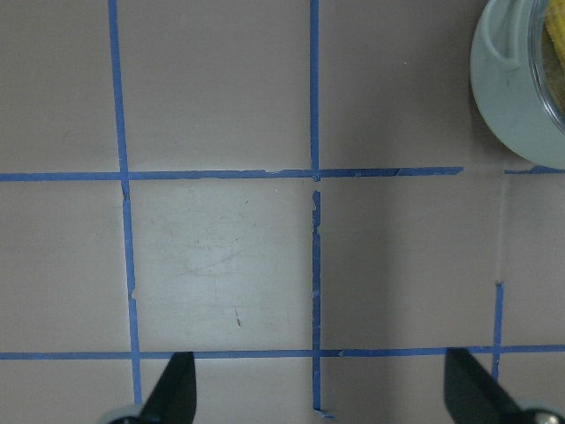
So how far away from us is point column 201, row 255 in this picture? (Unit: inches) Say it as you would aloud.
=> twenty-one inches
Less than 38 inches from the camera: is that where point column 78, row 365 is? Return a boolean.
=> true
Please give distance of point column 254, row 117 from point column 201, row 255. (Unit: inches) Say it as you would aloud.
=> seven inches
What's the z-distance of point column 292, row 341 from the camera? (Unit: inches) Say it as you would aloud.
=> twenty-two inches
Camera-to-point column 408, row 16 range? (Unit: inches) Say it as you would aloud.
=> nineteen inches
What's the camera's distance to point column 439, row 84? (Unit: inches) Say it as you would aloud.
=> twenty inches
